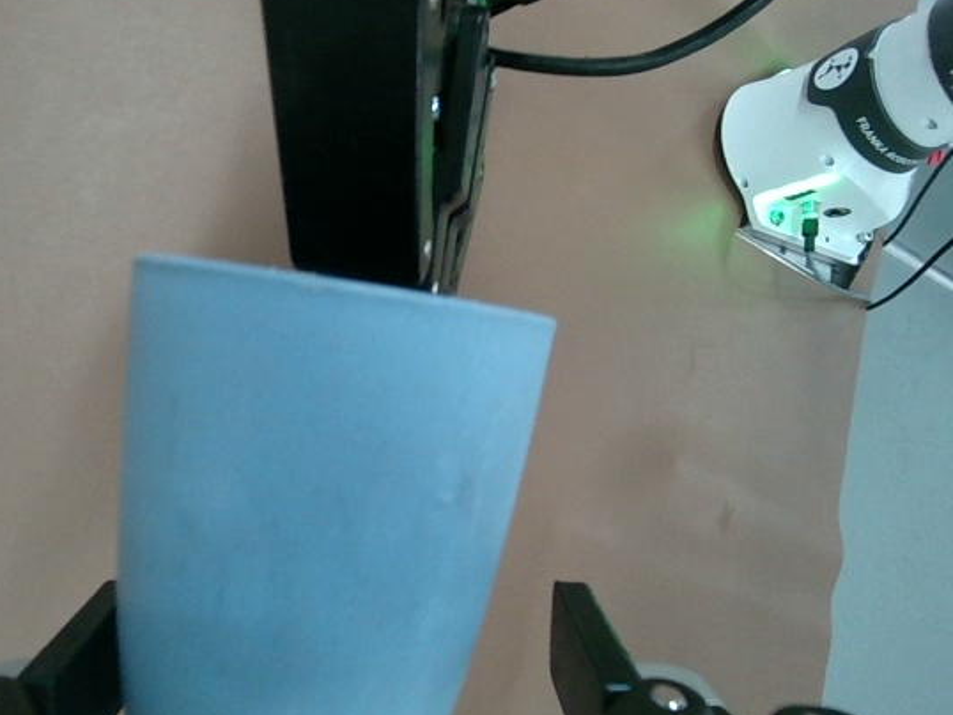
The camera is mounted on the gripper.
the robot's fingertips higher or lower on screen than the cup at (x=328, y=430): lower
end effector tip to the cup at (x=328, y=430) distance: 8.5 cm
